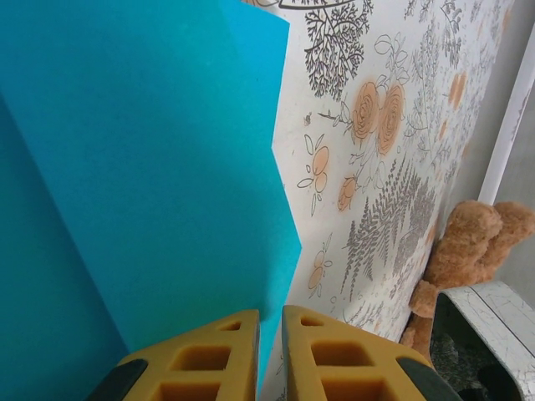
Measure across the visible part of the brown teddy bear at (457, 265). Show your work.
Real size ≈ 26.0 cm
Edges: (404, 333), (509, 202)
Apparent size = √((509 − 404)² + (333 − 202)²) = 168 px
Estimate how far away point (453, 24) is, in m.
0.243
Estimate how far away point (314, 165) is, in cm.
12.8
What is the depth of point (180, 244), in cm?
7.6
